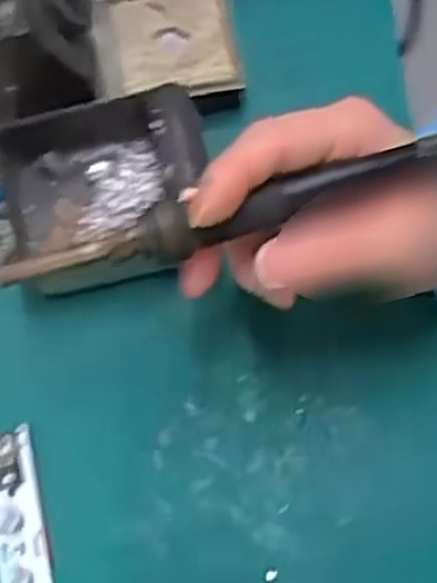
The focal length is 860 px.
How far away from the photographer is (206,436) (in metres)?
0.37

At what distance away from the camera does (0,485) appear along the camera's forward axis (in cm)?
35.3

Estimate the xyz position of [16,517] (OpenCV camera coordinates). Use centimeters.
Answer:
(-8.4, 9.3, 34.6)

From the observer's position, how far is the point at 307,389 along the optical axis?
379 millimetres

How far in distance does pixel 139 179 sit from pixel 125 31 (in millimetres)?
79

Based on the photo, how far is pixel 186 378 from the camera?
382 millimetres

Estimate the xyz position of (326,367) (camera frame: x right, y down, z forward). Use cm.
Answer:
(4.8, 3.4, 38.4)

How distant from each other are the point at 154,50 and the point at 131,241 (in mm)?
157

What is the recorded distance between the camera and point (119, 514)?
0.36 metres

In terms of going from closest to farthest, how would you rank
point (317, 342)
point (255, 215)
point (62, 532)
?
point (255, 215) < point (62, 532) < point (317, 342)

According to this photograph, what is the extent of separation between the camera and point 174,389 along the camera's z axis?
0.38m

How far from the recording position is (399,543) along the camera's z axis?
350 mm

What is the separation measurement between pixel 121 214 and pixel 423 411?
0.16m

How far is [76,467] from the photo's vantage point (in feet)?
1.20

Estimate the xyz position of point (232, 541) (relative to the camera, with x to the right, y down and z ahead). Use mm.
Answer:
(6, 104, 351)

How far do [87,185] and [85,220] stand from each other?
19 mm

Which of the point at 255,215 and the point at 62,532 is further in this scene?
the point at 62,532

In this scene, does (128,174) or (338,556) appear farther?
(128,174)

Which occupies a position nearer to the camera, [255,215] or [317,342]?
[255,215]

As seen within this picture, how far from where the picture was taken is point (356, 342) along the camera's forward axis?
388mm

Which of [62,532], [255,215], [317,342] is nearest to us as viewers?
[255,215]

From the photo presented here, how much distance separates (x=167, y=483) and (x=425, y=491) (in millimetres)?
109
